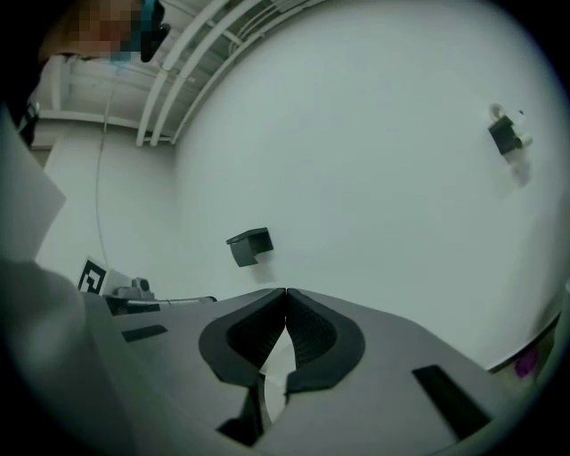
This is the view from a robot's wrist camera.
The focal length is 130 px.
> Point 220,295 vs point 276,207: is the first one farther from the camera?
Yes.
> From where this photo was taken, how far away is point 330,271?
~0.447 m.
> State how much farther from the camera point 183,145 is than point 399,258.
~0.797 m.
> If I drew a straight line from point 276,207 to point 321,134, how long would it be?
~0.336 m.
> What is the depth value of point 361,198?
~0.385 m.
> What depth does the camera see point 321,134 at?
~0.433 m.
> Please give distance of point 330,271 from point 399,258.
~0.227 m.
